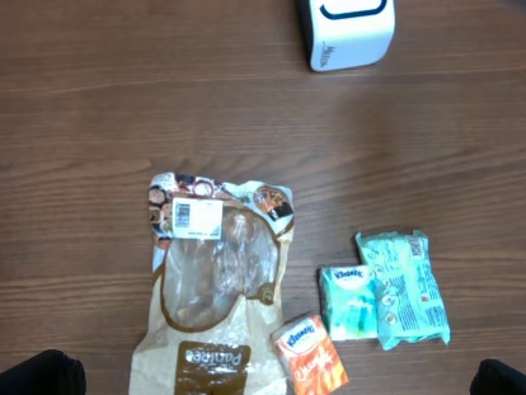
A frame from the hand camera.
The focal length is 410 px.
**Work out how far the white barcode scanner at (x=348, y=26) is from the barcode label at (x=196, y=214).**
9.7 inches

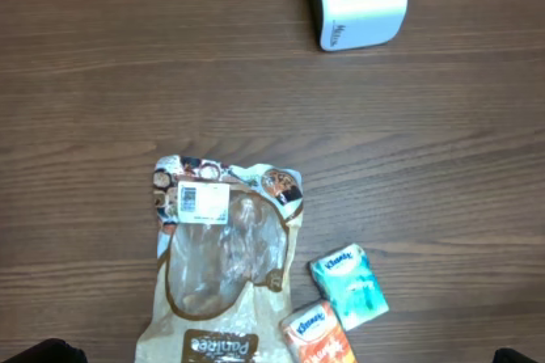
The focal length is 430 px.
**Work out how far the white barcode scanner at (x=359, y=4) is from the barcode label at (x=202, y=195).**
9.6 inches

